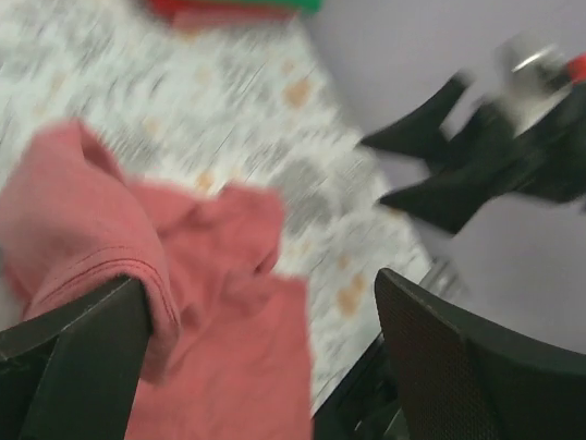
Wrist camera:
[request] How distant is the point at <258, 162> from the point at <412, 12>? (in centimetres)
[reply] about 33.6 centimeters
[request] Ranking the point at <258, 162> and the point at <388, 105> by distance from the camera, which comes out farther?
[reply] the point at <388, 105>
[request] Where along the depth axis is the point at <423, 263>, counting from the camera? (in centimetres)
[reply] about 71.5 centimeters
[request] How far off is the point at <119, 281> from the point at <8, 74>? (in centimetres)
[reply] about 34.6 centimeters
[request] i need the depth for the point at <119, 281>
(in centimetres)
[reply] about 12.3 centimeters
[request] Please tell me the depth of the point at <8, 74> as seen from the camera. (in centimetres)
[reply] about 36.2 centimeters
